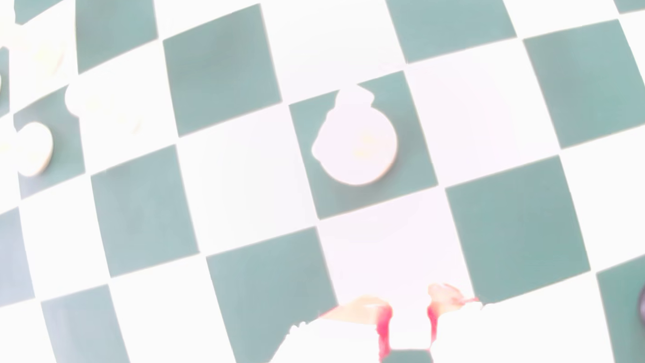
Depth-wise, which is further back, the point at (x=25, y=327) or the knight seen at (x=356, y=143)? point at (x=25, y=327)
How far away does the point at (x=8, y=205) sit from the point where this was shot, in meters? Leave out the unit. 0.186
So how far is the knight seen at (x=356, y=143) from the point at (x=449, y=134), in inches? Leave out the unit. 1.2
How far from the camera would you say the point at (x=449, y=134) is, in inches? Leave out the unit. 6.3
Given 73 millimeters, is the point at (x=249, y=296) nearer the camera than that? no
